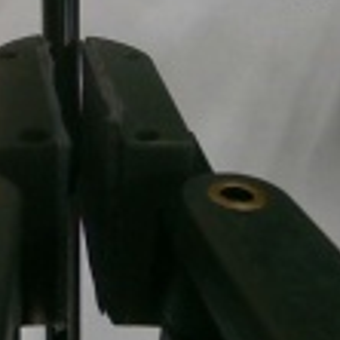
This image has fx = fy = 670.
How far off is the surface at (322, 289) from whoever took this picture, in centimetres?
approximately 7.0cm

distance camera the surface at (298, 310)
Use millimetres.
approximately 66mm

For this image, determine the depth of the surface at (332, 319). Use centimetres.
approximately 6.6cm

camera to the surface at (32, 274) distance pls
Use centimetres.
approximately 9.0cm

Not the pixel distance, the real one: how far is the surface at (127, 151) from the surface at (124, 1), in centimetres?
approximately 23.2cm

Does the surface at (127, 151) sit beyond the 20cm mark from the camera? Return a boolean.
false

